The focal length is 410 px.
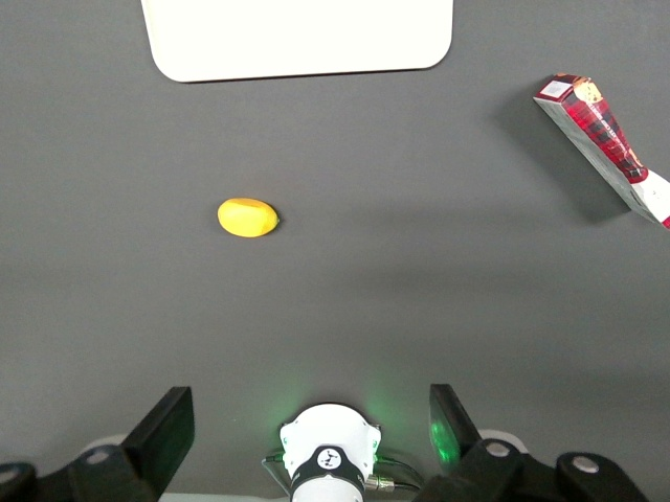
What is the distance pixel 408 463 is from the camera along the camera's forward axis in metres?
0.778

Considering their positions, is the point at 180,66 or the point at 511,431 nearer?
the point at 180,66

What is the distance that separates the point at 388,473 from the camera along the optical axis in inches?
30.94

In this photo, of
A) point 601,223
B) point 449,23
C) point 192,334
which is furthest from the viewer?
point 192,334

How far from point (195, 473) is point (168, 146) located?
0.635 metres

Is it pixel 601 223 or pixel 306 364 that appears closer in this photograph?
pixel 601 223

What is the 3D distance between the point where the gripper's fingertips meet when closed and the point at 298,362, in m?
0.551

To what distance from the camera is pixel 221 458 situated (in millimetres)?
786

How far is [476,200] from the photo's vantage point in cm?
58.2

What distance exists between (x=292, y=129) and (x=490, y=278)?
0.370 m

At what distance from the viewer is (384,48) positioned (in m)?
0.506

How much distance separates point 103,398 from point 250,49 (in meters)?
0.655

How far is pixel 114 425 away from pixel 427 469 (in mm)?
603

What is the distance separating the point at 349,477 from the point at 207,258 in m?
0.406

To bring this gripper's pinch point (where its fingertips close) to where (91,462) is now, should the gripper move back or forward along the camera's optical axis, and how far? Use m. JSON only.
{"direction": "back", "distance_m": 0.061}

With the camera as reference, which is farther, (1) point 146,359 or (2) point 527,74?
(1) point 146,359

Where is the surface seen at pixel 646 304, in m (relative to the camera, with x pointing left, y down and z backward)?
(-0.485, 0.076, -0.634)

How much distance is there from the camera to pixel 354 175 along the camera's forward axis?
57.2 cm

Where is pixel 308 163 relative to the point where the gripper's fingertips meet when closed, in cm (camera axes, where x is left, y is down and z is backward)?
(2.9, -18.2, -40.3)

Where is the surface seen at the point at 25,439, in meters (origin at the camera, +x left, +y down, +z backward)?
(0.602, 0.353, -0.780)

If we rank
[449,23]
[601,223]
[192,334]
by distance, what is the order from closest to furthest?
[449,23]
[601,223]
[192,334]

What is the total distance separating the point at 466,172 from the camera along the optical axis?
1.862 feet

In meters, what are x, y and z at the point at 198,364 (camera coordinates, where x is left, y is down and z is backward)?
(0.242, 0.188, -0.703)

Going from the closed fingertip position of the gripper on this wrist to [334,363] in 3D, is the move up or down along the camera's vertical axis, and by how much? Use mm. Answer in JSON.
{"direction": "down", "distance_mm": 131}

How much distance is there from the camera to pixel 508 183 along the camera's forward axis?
0.571m

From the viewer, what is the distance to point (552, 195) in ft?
1.884

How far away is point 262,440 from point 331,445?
0.162m
